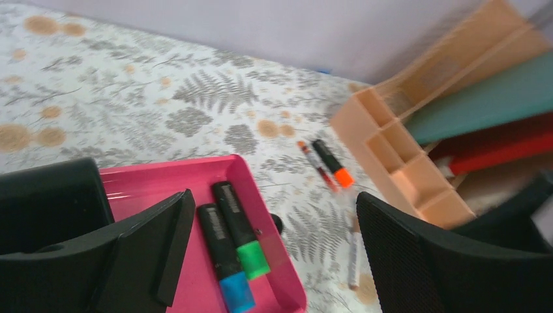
<question>What's the distance from my viewpoint to the spot at (112, 282)? Answer in a sentence.</question>
<answer>The spot at (112, 282) sits 7.6cm from the camera.</answer>
<question>The green-capped marker at (242, 231) vs the orange highlighter at (334, 167): is the first one nearer the camera? Answer yes or no.</question>
<answer>Yes</answer>
<question>Compute the depth of the blue-capped marker at (225, 260) in camera coordinates. Answer in a sentence.</question>
<answer>The range from the camera to the blue-capped marker at (225, 260) is 25.5cm.</answer>
<question>How far back from the lens is the spot at (407, 172)? Answer in a sentence.</question>
<answer>The spot at (407, 172) has a depth from the camera of 55.1cm.</answer>
<question>Farther one, the spot at (60, 205) or the spot at (190, 257)? Answer in a sentence.</question>
<answer>Comparing how far the spot at (60, 205) and the spot at (190, 257) are from the camera, the farther is the spot at (190, 257).</answer>
<question>Between the spot at (510, 238) and the spot at (168, 70), how much farther out is the latter? Answer in a sentence.</question>
<answer>From the camera, the spot at (168, 70) is more distant than the spot at (510, 238) by 23.5cm.</answer>
<question>What's the distance to the spot at (373, 216) from the camera position? Answer in a sentence.</question>
<answer>The estimated depth of the spot at (373, 216) from the camera is 12.1cm.</answer>
